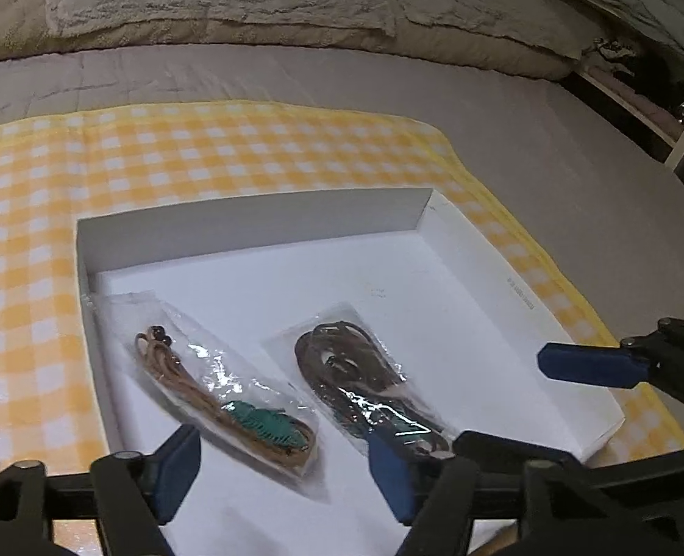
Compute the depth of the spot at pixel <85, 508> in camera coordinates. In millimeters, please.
Looking through the camera, the spot at pixel <85, 508> is about 80 mm away.
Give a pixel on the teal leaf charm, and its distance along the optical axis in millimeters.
<267, 426>, 227 mm
